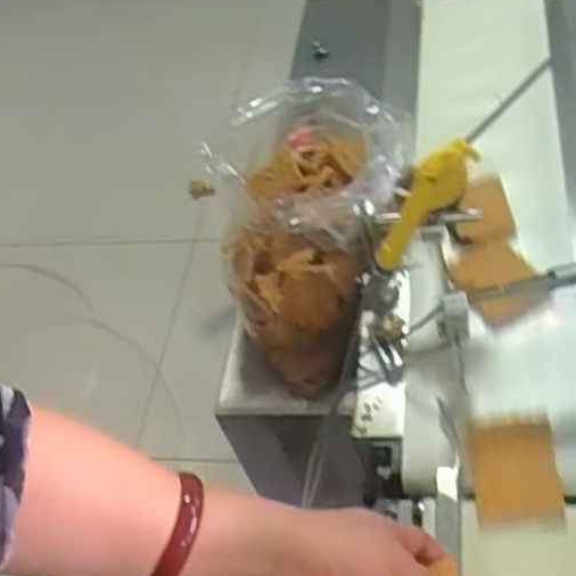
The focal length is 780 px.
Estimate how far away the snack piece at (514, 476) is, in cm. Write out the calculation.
Endpoints: (514, 415), (514, 523)
Real span ≈ 9.2 cm
Apparent span = 523 - 415 = 108 px
Distance = focal length * real span / apparent span = 780 * 9.2 / 108 = 66.4 cm
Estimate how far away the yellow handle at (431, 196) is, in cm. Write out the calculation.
Endpoints: (475, 150), (374, 259)
Real span ≈ 13.4 cm
Apparent span = sqrt((475 - 374)^2 + (259 - 150)^2) = 149 px
Distance = focal length * real span / apparent span = 780 * 13.4 / 149 = 70.1 cm
